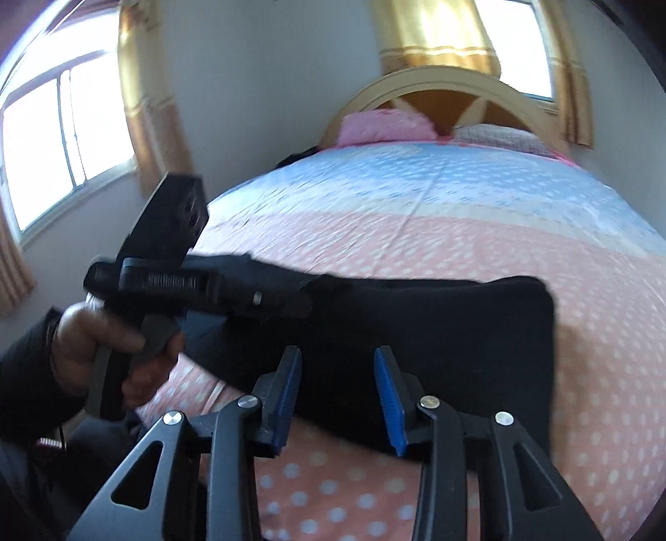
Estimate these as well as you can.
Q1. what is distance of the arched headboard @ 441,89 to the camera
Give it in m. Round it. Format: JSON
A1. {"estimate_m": 1.22}

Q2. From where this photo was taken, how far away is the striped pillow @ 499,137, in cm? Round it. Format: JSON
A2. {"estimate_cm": 102}

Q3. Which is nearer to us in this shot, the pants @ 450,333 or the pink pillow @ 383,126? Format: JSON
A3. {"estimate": "pants"}

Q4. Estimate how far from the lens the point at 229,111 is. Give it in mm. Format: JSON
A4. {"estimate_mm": 1537}

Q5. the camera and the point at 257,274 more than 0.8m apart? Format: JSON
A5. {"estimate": false}

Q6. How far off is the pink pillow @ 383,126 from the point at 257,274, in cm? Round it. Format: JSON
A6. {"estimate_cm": 134}

